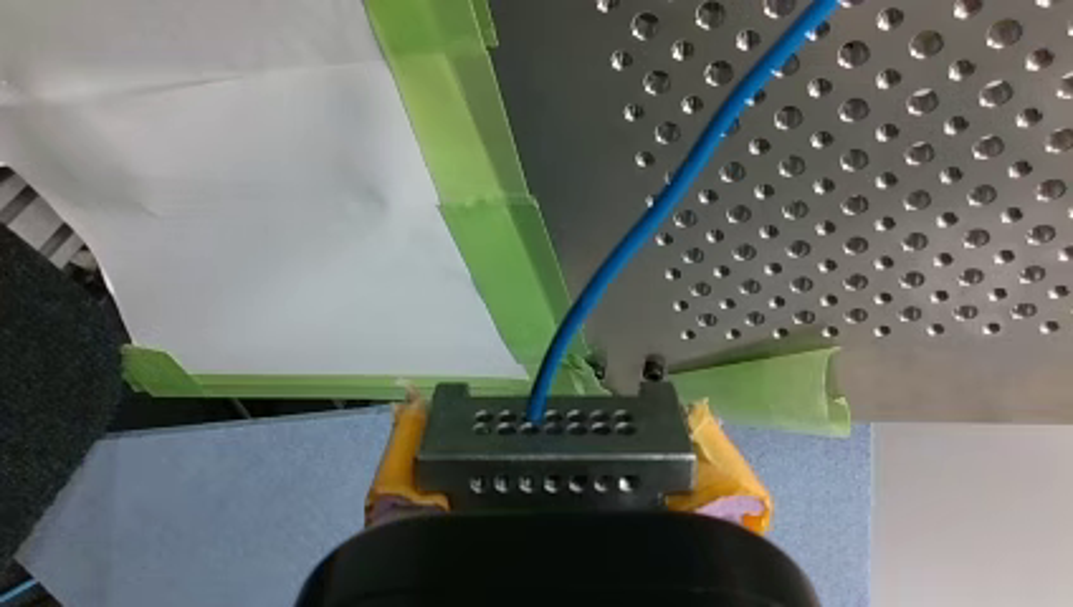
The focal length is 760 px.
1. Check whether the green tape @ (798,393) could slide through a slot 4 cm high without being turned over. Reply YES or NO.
YES.
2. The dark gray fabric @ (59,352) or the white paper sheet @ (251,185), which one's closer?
The white paper sheet.
